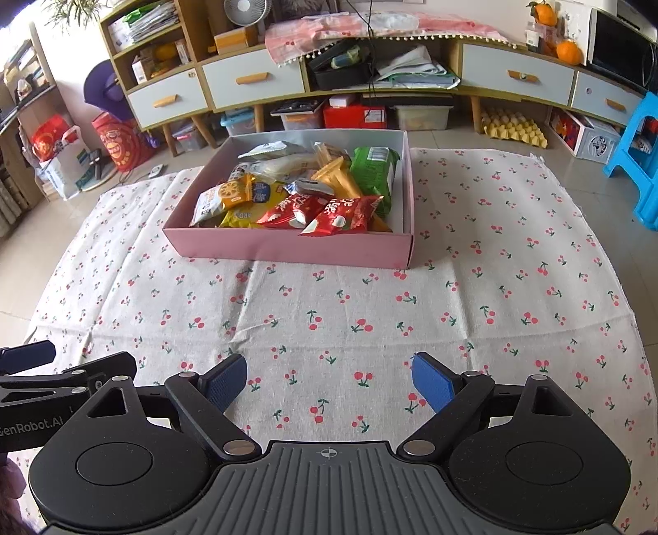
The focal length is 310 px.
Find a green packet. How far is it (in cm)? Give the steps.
Location: (376, 173)
Edge pixels: (352, 177), (392, 184)
Size in pixels = sqrt((392 - 352)^2 + (184 - 177)^2) = 41 px
True size ≈ 4.1 cm
Distance from the camera = focal length * true size / size in pixels = 310 * 4.1 / 41 = 31.0 cm
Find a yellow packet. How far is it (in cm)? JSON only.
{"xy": [242, 214], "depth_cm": 27.8}
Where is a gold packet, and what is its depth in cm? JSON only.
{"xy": [341, 177], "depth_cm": 28.2}
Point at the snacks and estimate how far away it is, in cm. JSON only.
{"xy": [306, 189], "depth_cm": 26.6}
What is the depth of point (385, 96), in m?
0.906
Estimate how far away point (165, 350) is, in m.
0.247
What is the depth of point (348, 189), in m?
0.278
